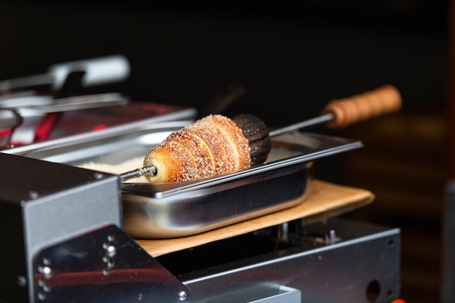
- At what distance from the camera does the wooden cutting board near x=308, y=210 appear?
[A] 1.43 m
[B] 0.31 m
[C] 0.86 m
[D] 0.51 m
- A
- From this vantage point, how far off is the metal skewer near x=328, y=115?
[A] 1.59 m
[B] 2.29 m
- A
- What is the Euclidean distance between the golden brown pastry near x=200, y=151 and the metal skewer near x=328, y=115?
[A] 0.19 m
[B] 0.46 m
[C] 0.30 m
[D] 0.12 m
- C
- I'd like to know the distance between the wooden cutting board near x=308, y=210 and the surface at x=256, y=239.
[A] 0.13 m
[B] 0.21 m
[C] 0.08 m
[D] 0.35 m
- C
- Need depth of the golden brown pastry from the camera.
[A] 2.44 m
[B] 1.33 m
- B
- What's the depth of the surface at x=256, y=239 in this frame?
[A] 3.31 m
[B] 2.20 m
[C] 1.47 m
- C
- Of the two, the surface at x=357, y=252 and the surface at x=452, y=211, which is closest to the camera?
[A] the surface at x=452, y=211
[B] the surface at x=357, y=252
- B
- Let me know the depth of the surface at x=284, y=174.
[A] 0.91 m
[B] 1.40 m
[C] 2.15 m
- B
